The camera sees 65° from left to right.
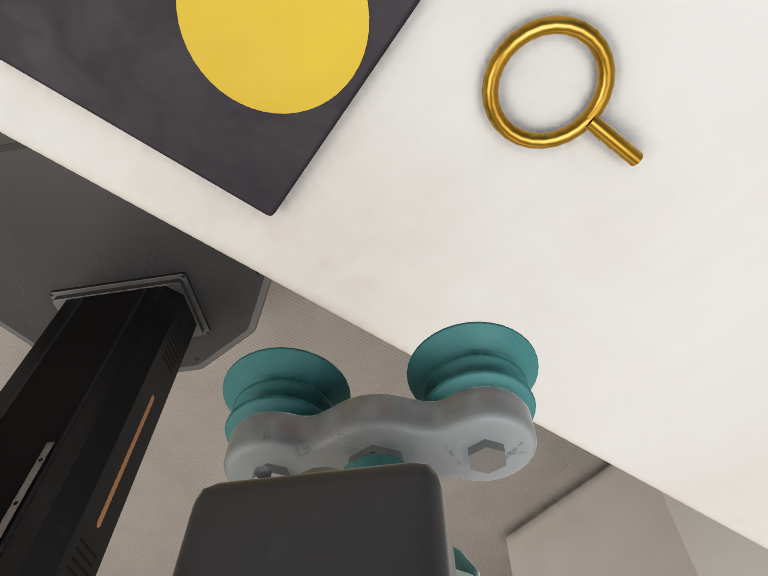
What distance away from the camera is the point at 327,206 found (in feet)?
1.33

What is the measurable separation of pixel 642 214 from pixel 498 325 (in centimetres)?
31.3

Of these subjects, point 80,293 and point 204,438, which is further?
point 204,438

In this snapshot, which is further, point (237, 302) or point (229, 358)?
point (229, 358)

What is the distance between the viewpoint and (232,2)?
1.050ft

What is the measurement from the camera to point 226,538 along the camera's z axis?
6.9 centimetres

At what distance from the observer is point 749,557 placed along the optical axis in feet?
2.60

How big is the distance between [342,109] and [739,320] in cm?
34.5

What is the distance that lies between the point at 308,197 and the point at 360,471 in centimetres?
34.1

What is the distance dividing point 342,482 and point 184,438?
5.617ft

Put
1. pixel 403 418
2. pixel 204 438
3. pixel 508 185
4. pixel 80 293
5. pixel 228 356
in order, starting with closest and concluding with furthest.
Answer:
pixel 403 418 → pixel 508 185 → pixel 80 293 → pixel 228 356 → pixel 204 438

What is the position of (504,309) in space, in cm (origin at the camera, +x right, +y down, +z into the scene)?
(9.2, 1.6, 45.7)

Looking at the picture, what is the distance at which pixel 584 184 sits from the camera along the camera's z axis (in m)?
0.40

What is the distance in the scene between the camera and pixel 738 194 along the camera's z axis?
401 mm

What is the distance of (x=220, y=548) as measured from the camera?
68 millimetres

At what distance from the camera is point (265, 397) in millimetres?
137

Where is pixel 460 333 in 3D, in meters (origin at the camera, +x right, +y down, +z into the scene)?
(0.018, 0.011, 0.141)

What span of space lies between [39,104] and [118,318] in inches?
25.50

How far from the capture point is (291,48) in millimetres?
334

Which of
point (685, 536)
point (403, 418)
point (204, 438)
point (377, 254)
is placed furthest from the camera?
point (204, 438)

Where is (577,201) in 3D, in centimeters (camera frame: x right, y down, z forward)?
(13.1, -5.8, 40.3)

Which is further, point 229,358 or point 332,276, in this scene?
point 229,358

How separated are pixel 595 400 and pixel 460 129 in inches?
10.84
